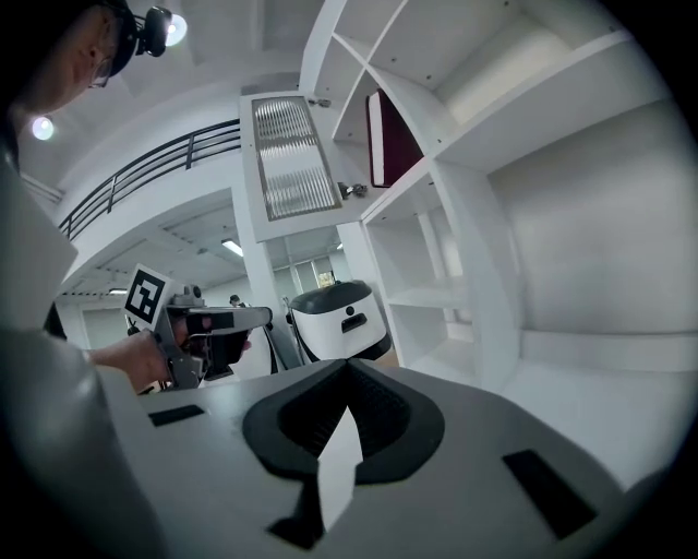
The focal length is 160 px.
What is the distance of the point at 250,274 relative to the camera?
4.674ft

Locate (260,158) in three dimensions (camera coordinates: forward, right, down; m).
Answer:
(0.397, -0.265, -0.357)

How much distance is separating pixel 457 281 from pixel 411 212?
24.7cm

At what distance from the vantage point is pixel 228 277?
4055 mm

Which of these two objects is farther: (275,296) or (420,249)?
(275,296)

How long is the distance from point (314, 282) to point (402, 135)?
424.3 cm

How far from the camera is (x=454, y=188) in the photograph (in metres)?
0.23

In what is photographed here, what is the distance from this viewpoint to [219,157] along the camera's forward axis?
1.54 meters

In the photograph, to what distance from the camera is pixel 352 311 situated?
93.9cm

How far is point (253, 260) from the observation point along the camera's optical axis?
1.44 metres

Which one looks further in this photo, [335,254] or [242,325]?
[335,254]

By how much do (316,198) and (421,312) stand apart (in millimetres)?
490

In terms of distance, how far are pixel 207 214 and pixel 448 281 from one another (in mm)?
2994

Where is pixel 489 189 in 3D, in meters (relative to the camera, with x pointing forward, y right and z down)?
(0.286, 0.328, -0.205)

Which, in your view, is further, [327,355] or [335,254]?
[335,254]

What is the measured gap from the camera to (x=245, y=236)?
4.701 ft

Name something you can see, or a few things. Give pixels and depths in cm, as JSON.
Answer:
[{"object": "book", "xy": [390, 139], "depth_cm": 27.7}]

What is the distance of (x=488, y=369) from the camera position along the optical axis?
0.793 feet
